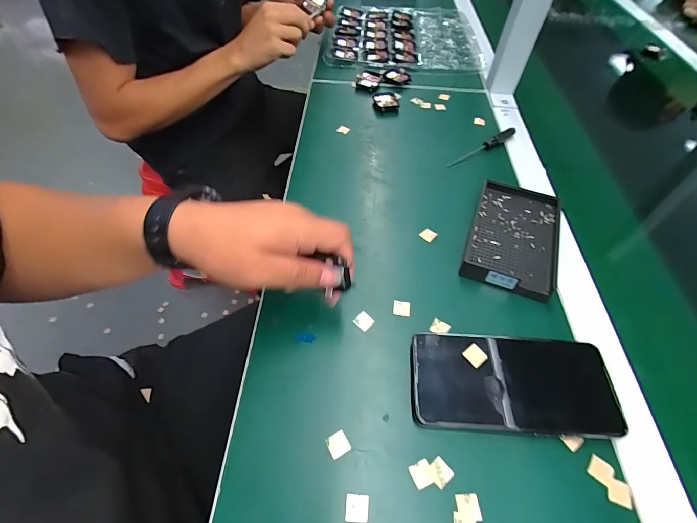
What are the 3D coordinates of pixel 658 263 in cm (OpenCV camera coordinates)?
(76.0, 0.4, 87.1)

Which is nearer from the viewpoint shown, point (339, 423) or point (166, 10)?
point (339, 423)

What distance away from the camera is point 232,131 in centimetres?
81.5

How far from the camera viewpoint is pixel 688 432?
957mm

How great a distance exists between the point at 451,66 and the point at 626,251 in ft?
2.12

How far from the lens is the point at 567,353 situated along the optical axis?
1.024 feet

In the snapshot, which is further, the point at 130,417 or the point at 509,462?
the point at 130,417

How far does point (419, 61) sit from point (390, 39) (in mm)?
93

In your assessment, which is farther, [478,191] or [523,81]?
[523,81]

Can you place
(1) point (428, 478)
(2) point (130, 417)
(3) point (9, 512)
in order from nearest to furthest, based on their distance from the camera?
(3) point (9, 512) → (1) point (428, 478) → (2) point (130, 417)

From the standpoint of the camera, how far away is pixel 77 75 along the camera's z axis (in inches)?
22.22

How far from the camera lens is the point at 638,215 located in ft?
2.67

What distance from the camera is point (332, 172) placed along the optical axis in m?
0.49

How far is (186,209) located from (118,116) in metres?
0.45

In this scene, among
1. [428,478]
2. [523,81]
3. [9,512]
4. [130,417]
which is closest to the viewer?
[9,512]

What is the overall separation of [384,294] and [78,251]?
0.27 metres

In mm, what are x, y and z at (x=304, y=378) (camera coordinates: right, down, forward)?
(-37, 100, 314)

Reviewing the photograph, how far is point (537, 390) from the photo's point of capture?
0.960 feet

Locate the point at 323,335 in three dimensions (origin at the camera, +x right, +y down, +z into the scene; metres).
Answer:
(-0.022, 0.068, 0.337)

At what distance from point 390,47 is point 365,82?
14.1cm

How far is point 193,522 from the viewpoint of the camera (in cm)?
37.4

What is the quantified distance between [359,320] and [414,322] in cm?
5.3

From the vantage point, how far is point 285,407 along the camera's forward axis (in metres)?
0.30
